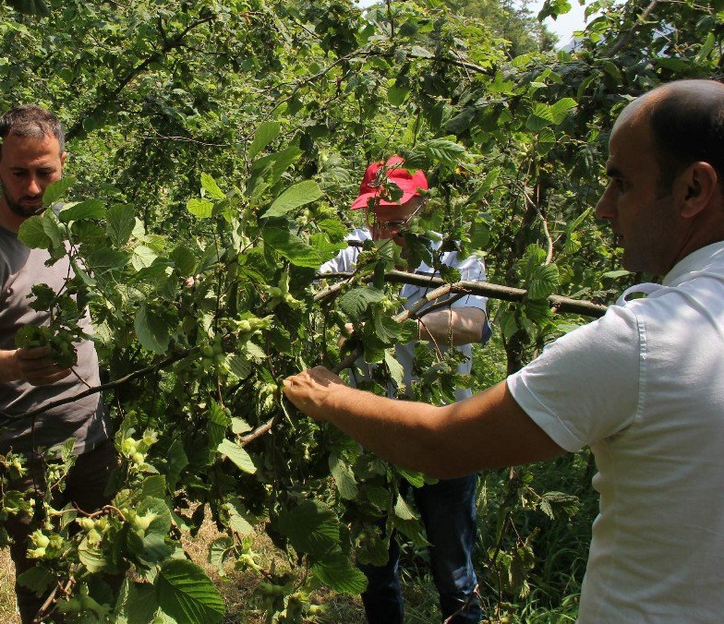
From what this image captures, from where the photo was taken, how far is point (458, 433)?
1216mm

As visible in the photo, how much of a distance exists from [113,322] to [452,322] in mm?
1129

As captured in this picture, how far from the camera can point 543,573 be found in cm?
369

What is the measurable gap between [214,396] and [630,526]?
87 centimetres

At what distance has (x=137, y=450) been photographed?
1.32 metres

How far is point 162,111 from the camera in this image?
17.0 ft

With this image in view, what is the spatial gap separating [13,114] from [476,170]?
4.61 ft

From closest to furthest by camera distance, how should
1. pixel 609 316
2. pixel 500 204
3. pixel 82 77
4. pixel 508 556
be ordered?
pixel 609 316 → pixel 508 556 → pixel 500 204 → pixel 82 77

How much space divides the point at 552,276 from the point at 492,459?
0.65m

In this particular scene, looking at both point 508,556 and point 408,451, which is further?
point 508,556

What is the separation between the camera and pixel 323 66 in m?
3.65

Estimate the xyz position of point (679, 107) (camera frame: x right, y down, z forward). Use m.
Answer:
(0.50, -0.32, 1.28)

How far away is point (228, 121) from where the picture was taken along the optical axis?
5304 mm

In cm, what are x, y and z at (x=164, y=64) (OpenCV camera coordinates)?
(-127, -159, 510)

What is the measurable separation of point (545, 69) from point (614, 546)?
1781mm

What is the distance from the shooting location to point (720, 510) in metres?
1.16

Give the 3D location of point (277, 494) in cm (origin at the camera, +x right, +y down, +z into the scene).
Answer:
(-18, 39, 167)

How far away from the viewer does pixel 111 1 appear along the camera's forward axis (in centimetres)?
542

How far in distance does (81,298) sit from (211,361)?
0.88ft

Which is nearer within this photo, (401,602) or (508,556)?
(508,556)

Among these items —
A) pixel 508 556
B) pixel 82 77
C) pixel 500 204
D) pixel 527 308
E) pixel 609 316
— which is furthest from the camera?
pixel 82 77

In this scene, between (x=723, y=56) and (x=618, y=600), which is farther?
(x=723, y=56)

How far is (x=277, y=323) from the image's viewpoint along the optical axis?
63.4 inches
